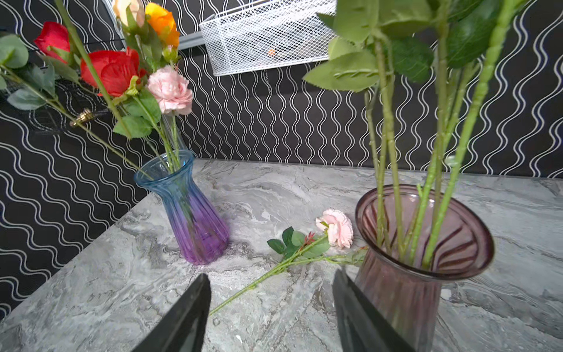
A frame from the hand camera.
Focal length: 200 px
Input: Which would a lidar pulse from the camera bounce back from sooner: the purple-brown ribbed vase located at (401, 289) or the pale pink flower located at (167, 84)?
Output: The purple-brown ribbed vase.
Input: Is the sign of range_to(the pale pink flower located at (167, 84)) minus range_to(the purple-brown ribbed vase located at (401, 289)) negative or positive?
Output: Positive.
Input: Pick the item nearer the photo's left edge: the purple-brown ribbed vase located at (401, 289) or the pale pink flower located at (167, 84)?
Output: The pale pink flower.
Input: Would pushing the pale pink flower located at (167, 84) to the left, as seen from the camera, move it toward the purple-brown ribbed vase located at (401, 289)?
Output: No.
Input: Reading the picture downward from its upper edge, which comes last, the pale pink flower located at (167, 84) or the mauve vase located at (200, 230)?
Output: The mauve vase.
